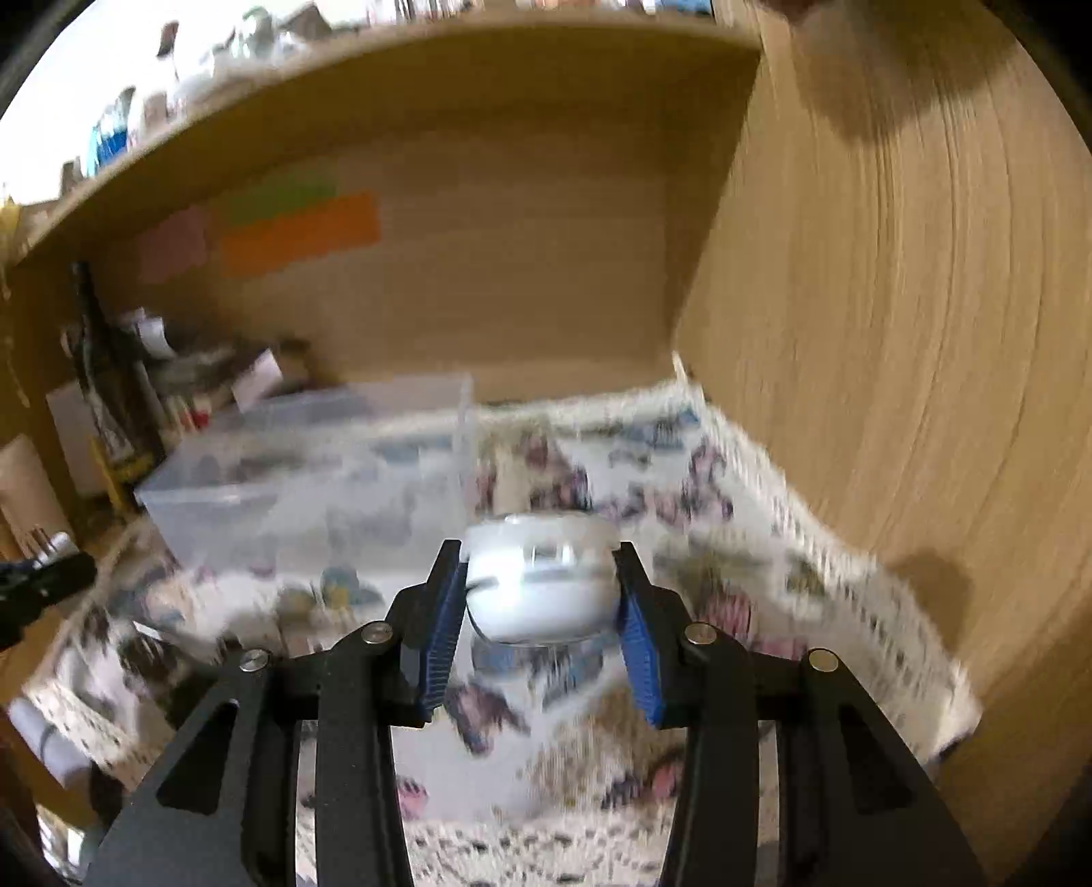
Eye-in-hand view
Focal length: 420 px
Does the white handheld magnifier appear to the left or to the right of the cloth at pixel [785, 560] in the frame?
left

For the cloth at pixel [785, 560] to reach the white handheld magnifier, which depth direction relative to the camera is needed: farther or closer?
closer

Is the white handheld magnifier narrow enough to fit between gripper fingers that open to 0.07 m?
yes

